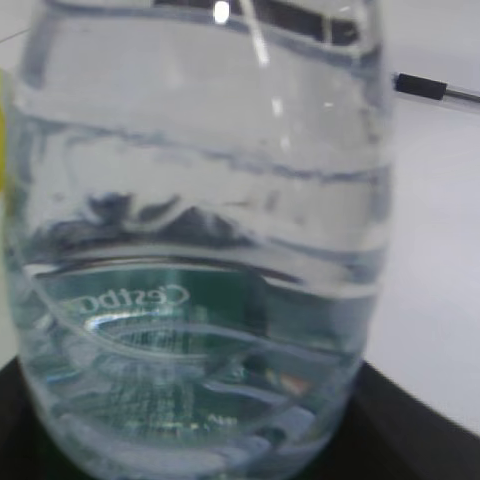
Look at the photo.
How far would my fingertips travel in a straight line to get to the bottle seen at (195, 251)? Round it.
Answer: Distance from the claw tips to the bottle seen at (195, 251) is estimated at 3 in.
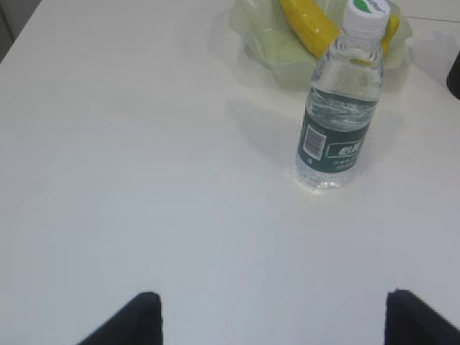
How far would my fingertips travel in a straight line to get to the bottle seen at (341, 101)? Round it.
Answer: Distance from the claw tips to the bottle seen at (341, 101) is estimated at 11 in.
